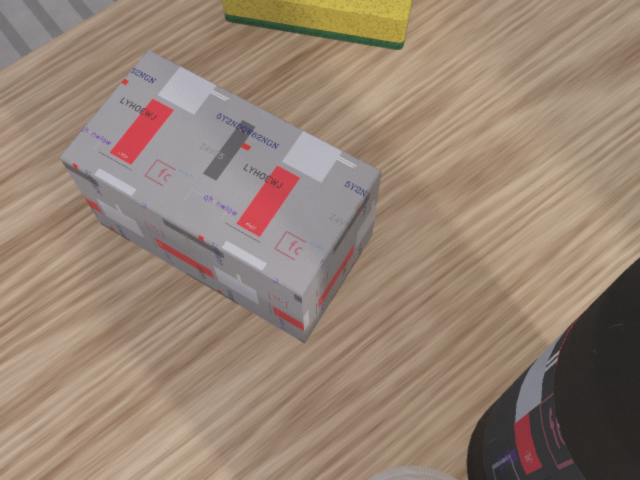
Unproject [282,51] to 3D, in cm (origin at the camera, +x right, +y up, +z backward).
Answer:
(-2.2, 10.8, -45.7)

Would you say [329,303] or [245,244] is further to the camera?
[329,303]

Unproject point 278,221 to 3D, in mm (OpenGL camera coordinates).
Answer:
(-17, 8, -335)

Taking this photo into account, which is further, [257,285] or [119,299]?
[119,299]

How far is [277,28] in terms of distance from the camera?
0.460 m

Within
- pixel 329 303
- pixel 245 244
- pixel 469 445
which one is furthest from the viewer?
pixel 329 303

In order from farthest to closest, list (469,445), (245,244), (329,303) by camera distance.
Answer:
(329,303)
(469,445)
(245,244)

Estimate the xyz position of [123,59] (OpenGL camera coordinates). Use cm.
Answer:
(-11.2, 10.3, -45.5)

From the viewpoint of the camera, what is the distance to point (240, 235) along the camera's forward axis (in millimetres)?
332

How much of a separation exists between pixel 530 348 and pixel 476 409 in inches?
1.62

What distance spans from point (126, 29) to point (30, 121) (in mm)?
78

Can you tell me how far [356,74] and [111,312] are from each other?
18.8cm

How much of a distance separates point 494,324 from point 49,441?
22.0 centimetres

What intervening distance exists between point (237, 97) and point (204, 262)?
0.076m

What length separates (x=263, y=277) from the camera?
0.331 metres

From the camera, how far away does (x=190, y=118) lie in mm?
354

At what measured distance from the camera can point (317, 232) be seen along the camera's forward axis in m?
0.333

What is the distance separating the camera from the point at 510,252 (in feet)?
1.339

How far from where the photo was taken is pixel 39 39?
1.275 m

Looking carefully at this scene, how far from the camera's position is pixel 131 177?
343 millimetres

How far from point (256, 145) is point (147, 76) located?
2.45 inches

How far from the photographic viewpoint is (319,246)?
330 millimetres

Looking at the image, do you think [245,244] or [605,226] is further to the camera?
[605,226]
